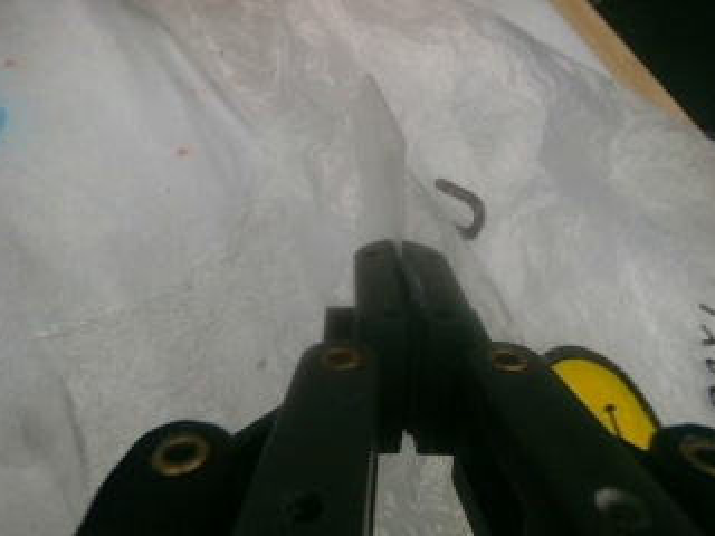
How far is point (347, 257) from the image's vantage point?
200 millimetres

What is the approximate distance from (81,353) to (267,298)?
6.2 cm

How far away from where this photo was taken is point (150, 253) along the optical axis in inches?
6.78

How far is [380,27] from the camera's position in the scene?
0.27 m

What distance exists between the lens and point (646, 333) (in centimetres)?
23.8

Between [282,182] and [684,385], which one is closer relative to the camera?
[282,182]

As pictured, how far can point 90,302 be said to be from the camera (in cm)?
15.8

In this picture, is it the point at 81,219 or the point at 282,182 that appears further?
the point at 282,182

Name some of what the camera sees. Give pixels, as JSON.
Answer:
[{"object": "clear plastic bag", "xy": [383, 157]}]

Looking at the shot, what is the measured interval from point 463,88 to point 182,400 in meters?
0.22

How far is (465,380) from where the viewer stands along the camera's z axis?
0.238 ft

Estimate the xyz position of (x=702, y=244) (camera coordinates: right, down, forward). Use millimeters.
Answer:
(194, -13, 272)

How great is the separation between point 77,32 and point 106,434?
168mm

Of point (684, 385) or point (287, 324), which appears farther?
point (684, 385)

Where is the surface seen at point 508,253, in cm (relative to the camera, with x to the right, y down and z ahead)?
(7.2, -0.7, 23.4)

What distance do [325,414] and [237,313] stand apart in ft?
0.39

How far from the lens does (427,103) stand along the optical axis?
262mm

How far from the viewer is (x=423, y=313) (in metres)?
0.08
